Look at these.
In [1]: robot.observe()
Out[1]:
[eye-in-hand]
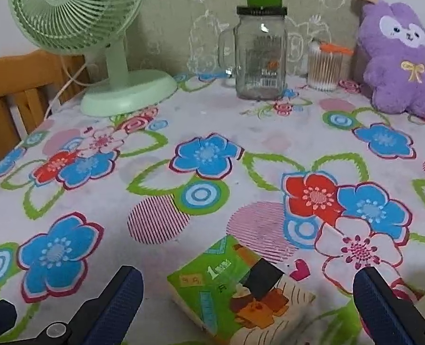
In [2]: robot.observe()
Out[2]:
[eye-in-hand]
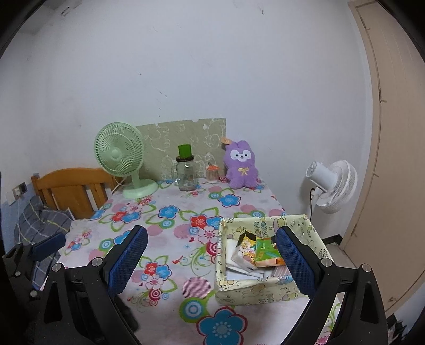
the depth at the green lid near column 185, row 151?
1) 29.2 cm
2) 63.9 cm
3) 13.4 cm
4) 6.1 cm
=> 2)
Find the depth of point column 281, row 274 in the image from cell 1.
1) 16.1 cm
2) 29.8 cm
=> 1)
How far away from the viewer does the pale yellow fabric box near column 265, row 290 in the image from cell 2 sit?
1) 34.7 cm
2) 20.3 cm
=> 2)
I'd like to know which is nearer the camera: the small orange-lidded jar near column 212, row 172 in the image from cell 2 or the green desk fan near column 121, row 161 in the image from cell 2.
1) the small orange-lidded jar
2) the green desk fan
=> 2)
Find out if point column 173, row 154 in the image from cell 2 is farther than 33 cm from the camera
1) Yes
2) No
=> 1)
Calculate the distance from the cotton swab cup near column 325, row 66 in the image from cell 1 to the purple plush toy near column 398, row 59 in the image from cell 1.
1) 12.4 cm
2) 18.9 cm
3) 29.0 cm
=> 1)
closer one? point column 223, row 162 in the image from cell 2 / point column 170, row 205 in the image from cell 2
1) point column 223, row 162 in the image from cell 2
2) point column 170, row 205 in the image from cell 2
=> 2)
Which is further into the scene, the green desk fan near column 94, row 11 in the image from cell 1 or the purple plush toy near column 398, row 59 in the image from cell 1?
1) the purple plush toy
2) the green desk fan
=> 1)
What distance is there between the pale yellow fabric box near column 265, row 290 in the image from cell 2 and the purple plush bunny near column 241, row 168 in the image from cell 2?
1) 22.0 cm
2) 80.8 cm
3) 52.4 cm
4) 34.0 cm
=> 3)
